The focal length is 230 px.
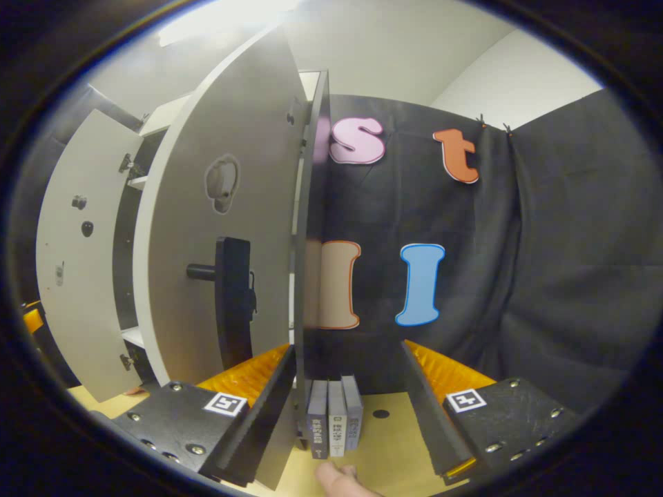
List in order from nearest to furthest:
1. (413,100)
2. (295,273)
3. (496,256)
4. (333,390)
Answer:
1. (295,273)
2. (333,390)
3. (496,256)
4. (413,100)

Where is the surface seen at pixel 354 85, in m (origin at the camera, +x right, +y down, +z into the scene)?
(0.177, -1.691, 1.493)

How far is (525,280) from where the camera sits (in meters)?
0.599

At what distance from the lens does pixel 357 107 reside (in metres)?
0.714

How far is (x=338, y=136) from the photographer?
2.309ft

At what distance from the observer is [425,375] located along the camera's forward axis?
8.9 cm

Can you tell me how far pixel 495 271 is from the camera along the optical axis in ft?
2.149

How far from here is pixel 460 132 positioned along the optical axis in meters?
0.703

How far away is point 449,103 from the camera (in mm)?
1358

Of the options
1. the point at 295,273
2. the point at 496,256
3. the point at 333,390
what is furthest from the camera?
the point at 496,256

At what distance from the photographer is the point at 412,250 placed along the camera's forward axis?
0.685 m

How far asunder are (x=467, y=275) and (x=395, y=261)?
285 mm

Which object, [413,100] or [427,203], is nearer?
[427,203]

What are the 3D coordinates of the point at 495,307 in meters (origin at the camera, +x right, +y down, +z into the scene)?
(0.639, 0.260, 0.666)

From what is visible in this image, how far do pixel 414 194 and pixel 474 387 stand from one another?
71.6 centimetres

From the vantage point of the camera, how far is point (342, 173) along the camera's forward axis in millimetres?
696

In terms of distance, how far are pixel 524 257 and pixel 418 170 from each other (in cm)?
56.9

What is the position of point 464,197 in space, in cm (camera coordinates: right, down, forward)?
(48.4, -21.6, 68.9)

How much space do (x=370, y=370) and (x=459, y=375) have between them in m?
0.729

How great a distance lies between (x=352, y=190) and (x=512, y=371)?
1.018m

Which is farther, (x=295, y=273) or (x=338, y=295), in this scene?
(x=338, y=295)

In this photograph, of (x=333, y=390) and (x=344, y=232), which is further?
(x=344, y=232)

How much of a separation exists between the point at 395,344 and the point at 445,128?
3.222 ft
